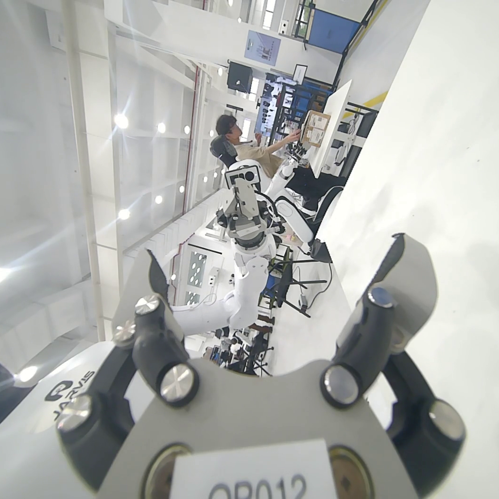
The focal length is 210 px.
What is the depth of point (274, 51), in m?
3.93
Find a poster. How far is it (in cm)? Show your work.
Pixel: (262, 47)
Opposite edges: (246, 43), (277, 53)
Apparent span = √((277 - 246)² + (53 - 43)²) = 33 px
True span ≈ 59.6 cm
Depth = focal length · true span / apparent span = 210 · 59.6 / 33 = 379.3 cm
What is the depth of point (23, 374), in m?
3.29
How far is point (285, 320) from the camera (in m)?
3.80
